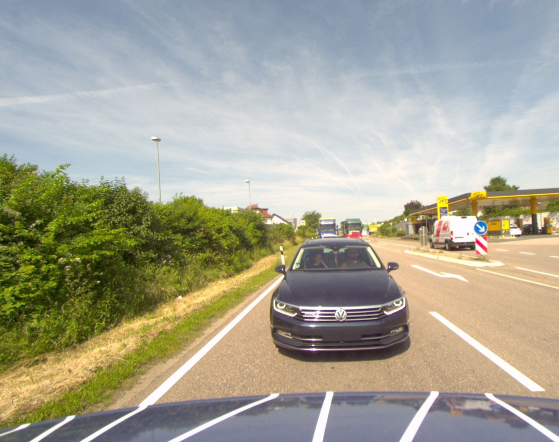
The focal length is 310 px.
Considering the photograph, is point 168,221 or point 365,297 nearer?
point 365,297

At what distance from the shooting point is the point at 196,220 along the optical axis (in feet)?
54.0

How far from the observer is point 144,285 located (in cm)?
1075

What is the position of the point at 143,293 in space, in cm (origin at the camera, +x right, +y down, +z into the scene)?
(-392, 218, 998)

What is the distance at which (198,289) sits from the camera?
39.8 ft

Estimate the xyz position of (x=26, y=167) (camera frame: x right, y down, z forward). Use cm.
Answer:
(-677, -141, 994)

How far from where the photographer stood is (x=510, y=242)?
88.5 ft

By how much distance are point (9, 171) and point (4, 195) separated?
135 cm

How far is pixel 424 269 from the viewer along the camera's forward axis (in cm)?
1206

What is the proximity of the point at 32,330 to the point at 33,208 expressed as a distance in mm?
2777

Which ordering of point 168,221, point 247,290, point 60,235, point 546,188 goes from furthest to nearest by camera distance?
1. point 546,188
2. point 168,221
3. point 247,290
4. point 60,235

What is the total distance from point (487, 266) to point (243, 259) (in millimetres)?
12554

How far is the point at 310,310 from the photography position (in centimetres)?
359

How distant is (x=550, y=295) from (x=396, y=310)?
19.4 ft

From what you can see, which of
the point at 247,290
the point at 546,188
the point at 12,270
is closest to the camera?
the point at 12,270

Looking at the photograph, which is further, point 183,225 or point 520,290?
point 183,225

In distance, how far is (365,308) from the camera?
3500 millimetres

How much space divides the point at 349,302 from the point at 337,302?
148 mm

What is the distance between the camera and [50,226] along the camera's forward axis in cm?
799

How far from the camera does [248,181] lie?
41684 millimetres

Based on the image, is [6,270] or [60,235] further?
[60,235]

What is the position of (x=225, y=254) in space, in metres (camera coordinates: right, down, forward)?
(-2.63, 1.77, 16.81)

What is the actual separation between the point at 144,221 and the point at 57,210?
294 cm
